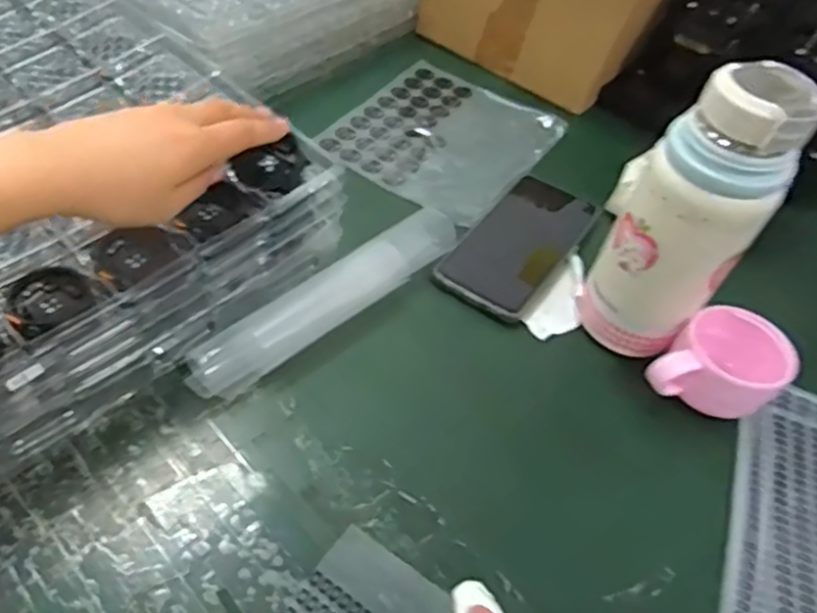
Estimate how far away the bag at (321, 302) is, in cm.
50.1
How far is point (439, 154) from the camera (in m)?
0.658
